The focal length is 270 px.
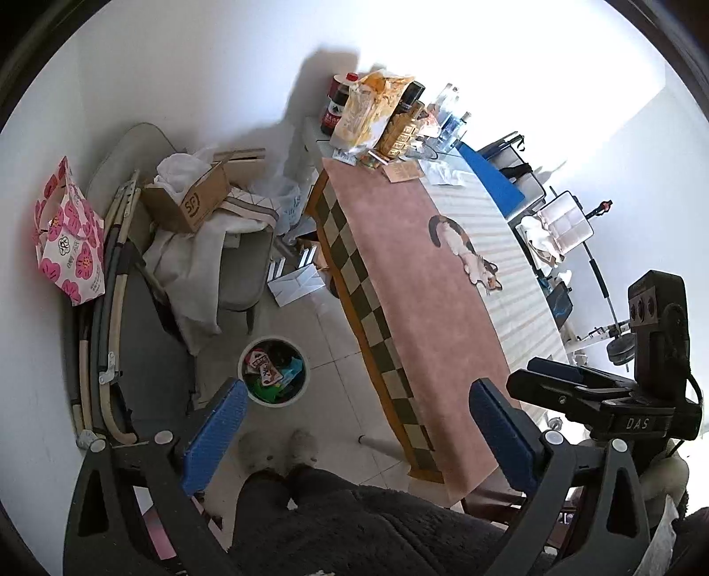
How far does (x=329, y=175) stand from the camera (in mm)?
662

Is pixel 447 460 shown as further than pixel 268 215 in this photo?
No

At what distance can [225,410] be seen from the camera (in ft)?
0.297

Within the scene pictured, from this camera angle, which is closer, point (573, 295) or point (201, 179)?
point (201, 179)

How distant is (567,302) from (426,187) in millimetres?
2178

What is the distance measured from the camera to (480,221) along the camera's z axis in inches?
34.27

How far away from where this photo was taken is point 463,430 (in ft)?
1.748

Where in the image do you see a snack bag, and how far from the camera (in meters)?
(368, 111), 0.579 meters

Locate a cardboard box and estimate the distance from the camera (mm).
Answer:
[191,200], 555 mm

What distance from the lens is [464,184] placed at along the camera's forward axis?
919 mm

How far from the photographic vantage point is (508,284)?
2.622 ft

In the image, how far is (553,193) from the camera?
5.893 feet

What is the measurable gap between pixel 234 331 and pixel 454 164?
1181 mm

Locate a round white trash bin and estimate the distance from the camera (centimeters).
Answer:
(274, 371), 88.3 centimeters

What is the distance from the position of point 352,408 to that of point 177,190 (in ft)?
3.594

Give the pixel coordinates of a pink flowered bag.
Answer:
(67, 235)

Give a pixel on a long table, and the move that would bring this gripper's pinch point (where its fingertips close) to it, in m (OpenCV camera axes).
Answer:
[421, 284], offset (0.155, -0.074, 0.508)

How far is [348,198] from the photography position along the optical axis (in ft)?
2.144

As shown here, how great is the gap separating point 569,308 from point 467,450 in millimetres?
2313

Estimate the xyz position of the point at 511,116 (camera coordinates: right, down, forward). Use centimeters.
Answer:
(81.1, -97.0, 101.3)

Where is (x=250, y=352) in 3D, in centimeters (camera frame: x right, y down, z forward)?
(-37.2, 18.2, 88.7)

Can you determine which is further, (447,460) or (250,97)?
(250,97)
